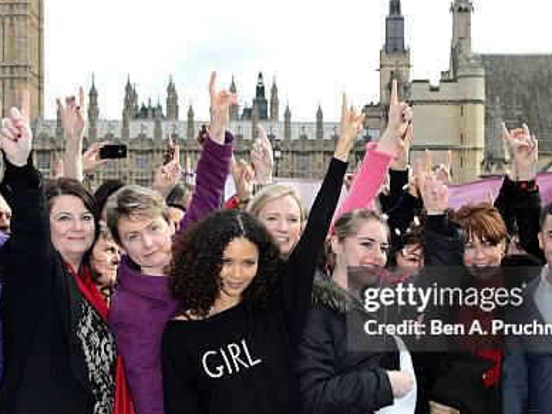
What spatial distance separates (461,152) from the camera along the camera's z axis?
36.3 m

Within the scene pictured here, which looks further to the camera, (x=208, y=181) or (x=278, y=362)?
(x=208, y=181)

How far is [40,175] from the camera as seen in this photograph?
10.7 ft

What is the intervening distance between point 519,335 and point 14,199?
1788 millimetres

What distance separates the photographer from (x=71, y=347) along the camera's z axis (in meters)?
3.36

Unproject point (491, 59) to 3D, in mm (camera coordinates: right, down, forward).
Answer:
(8251, -5664, 40369)

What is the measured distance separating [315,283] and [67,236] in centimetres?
89

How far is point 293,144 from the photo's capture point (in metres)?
50.1

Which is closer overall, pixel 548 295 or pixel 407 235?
pixel 548 295

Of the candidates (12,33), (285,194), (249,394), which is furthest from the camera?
(12,33)

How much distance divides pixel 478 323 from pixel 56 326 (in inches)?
58.0

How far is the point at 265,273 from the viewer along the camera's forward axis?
10.5 feet

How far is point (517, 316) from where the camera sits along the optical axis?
12.3 feet

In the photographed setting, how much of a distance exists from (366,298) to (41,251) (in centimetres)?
105

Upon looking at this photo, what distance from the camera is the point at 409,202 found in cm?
512

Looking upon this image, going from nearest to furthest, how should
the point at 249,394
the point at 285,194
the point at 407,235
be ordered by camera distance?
1. the point at 249,394
2. the point at 285,194
3. the point at 407,235

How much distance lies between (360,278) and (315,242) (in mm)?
351

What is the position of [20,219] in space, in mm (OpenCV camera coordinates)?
(-786, 39, 3233)

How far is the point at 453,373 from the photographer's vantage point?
134 inches

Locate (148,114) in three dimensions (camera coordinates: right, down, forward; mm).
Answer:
(-6826, -4957, 56389)

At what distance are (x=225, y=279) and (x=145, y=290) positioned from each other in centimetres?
40

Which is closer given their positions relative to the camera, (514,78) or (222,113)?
(222,113)

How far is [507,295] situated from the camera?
3.81 meters
